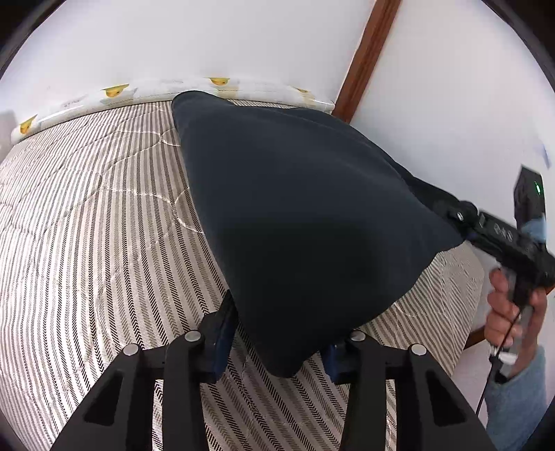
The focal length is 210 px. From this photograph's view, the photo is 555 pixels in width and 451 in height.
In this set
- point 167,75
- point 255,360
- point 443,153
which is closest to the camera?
point 255,360

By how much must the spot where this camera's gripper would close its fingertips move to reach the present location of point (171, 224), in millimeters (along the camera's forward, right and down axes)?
(29, -83, -48)

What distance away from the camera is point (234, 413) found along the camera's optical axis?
0.090 m

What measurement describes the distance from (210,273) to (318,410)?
0.119 meters

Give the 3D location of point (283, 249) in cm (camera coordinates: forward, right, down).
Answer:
(10.3, 0.4, 0.4)

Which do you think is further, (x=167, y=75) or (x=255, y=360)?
(x=167, y=75)

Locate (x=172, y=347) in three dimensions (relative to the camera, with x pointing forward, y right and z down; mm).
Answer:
(68, -39, 41)

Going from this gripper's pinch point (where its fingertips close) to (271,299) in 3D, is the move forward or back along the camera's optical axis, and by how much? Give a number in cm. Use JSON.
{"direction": "back", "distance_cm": 3.5}

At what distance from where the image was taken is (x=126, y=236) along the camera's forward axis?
0.454 ft

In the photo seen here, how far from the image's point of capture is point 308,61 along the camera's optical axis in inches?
17.80

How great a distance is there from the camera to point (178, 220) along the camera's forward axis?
0.163m

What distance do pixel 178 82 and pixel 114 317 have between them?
472 millimetres

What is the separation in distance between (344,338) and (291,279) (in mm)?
37

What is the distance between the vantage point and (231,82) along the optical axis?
1.295 ft

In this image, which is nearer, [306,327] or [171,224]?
[306,327]

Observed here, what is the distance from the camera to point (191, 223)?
6.50 inches

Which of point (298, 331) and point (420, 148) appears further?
point (420, 148)

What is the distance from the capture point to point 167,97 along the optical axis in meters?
0.331

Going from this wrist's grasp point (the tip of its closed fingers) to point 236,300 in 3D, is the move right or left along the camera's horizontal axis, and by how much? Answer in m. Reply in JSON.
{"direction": "left", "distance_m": 0.018}

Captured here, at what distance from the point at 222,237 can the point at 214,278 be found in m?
0.043

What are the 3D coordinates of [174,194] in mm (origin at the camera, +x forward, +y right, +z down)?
(180, -92, -43)

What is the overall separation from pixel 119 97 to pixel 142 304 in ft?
1.414

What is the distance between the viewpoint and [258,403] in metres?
0.097

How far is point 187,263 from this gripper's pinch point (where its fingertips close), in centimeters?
6.5

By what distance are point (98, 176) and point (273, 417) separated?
0.270m

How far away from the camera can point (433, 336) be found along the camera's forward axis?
160 mm

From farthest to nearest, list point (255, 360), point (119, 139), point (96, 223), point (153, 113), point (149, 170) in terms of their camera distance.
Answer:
point (153, 113) > point (119, 139) > point (149, 170) > point (96, 223) > point (255, 360)
